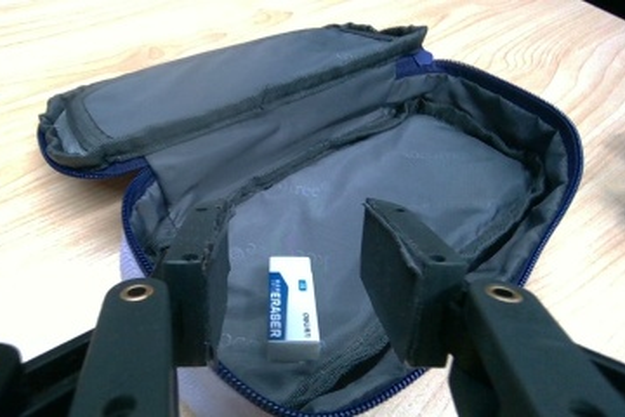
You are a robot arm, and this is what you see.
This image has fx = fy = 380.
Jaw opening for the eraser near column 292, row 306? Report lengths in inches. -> around 0.7 in
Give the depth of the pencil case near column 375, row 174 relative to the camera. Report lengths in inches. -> around 8.1 in
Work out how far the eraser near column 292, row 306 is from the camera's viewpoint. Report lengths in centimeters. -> around 13.9 cm
